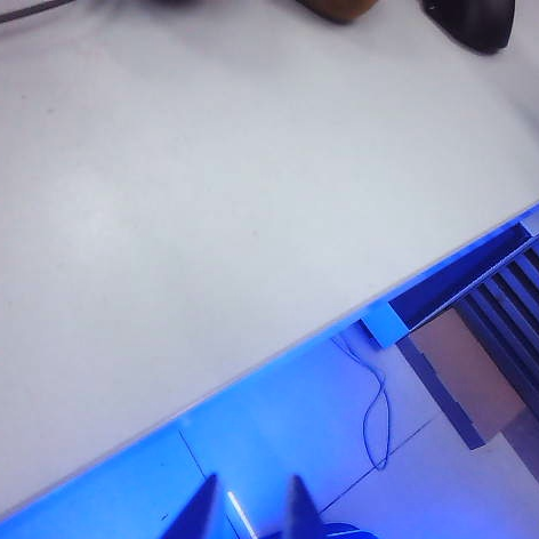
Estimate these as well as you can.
remaining stroke from fingertips to the bulky all-black mouse: 0.31 m
the bulky all-black mouse horizontal offset from tool tip: 0.12 m to the right
wrist image vertical delta from the gripper's centerline to the bulky all-black mouse: 0.06 m up
